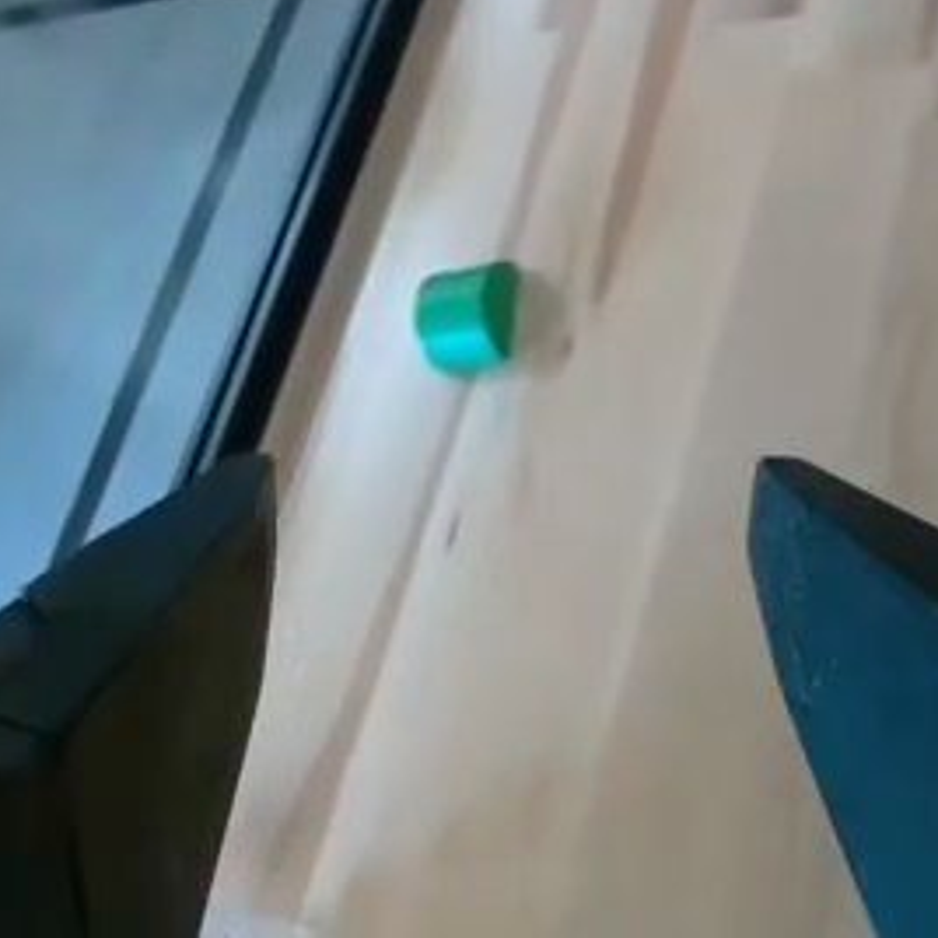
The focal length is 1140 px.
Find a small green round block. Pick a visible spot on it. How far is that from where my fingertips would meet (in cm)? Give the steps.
Where the fingertips would meet: pixel (532, 517), depth ~ 11.0 cm
Small green round block: pixel (470, 295), depth ~ 40.1 cm
Forward = object depth - fingertip depth = 40.1 - 11.0 = 29.1 cm
Right of the fingertips ~ 0.5 cm
Down from the fingertips ~ -2.7 cm
Straight-line distance = sqrt(forward**2 + right**2 + down**2) = sqrt(29.1**2 + 0.5**2 + (-2.7)**2) = 29.2 cm
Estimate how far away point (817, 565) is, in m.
0.091
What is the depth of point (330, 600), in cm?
40.7
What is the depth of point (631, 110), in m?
0.418
